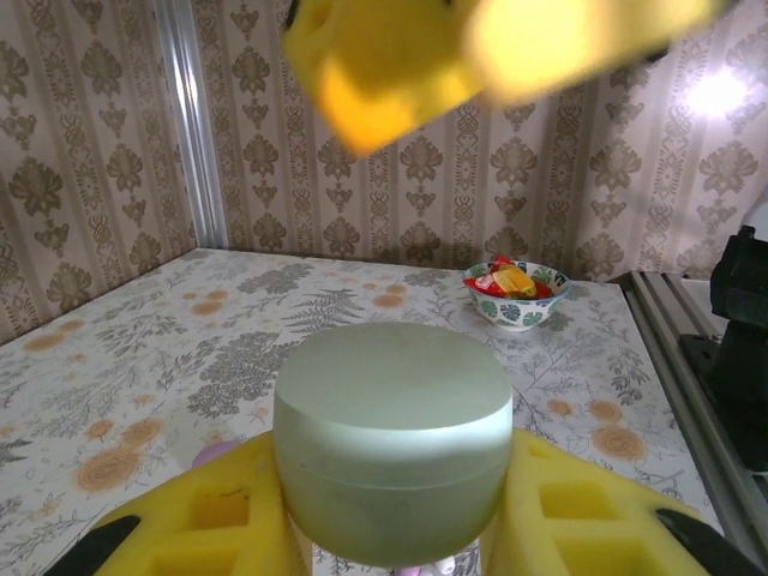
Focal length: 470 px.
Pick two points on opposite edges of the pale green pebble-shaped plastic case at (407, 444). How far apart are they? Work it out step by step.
True size ≈ 3.5 cm
Edge pixels: (274, 444), (511, 444)
Apparent size = 511 − 274 = 237 px
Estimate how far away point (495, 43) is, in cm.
6.5
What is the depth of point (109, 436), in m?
0.390
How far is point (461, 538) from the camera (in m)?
0.066
